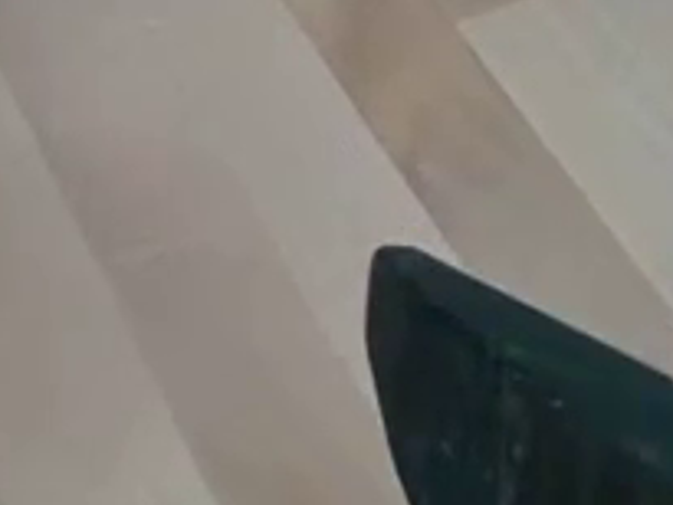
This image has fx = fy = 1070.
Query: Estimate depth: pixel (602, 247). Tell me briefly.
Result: From where the picture was taken, pixel (602, 247) is about 327 millimetres away.
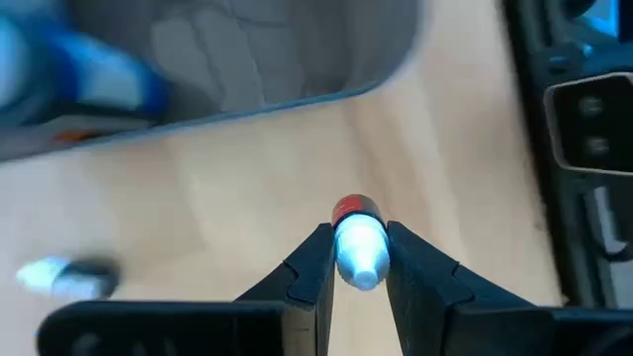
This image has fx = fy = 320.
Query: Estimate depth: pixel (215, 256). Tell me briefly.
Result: From where the picture was taken, pixel (215, 256) is about 179 millimetres away.
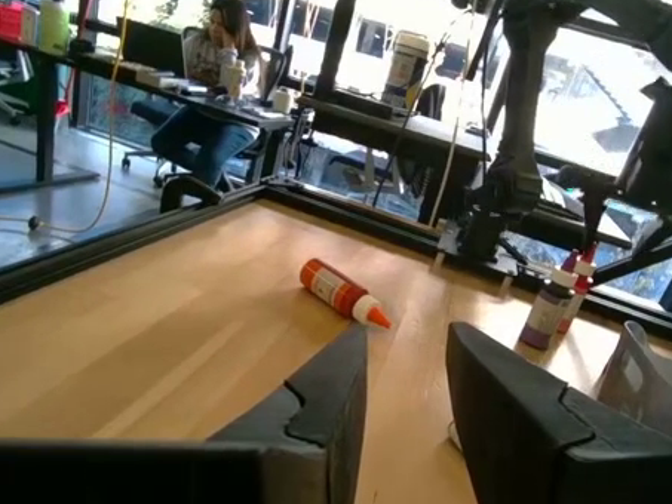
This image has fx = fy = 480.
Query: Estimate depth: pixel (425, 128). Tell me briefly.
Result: From where the picture was taken, pixel (425, 128) is about 1049 millimetres away.
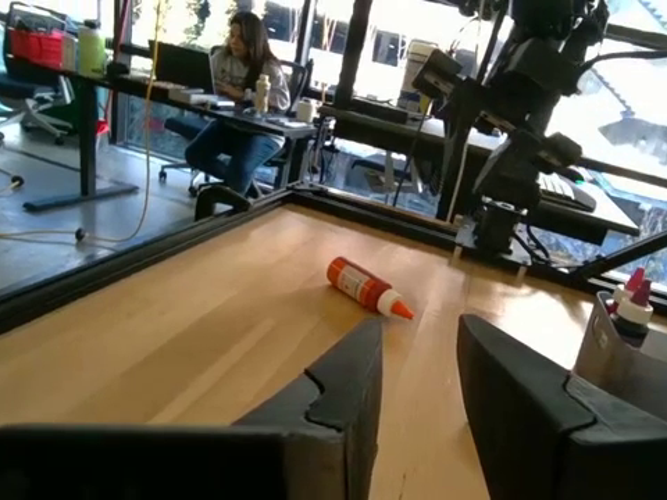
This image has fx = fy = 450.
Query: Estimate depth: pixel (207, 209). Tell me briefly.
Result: From where the picture was taken, pixel (207, 209) is about 668 millimetres away.
